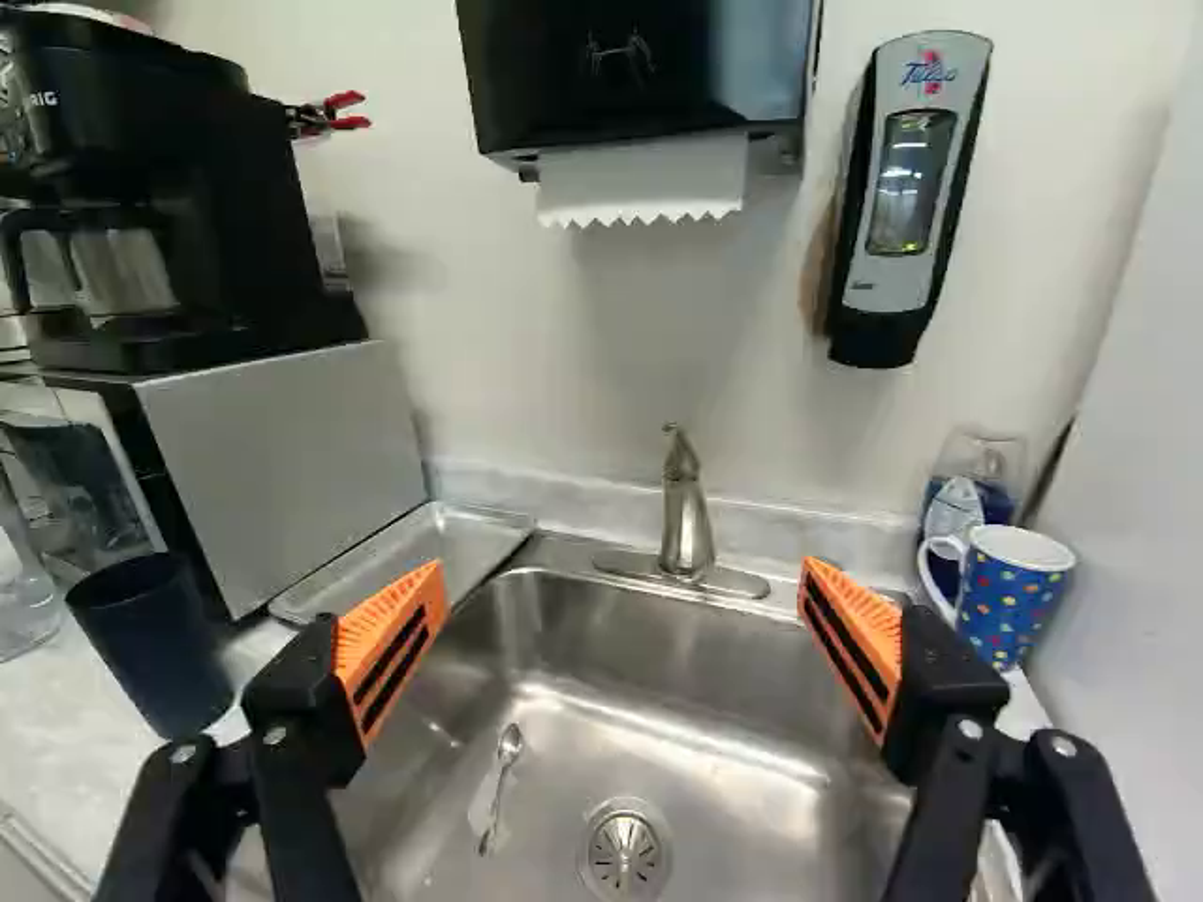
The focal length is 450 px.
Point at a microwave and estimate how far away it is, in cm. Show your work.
Location: (256, 468)
Edge pixels: (207, 369), (222, 617)
Span in the image = sqrt((222 - 207)^2 + (617 - 369)^2) = 248 px
Real span: about 28.2 cm
Distance = focal length * real span / span in the image = 450 * 28.2 / 248 = 51.2 cm
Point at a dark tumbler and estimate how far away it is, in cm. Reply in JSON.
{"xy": [140, 611], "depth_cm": 36.8}
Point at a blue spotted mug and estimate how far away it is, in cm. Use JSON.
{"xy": [1017, 572], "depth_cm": 42.8}
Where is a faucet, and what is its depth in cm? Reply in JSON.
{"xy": [687, 559], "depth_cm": 62.6}
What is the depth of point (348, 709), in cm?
11.7
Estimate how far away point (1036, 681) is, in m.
0.454
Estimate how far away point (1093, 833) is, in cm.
7.9
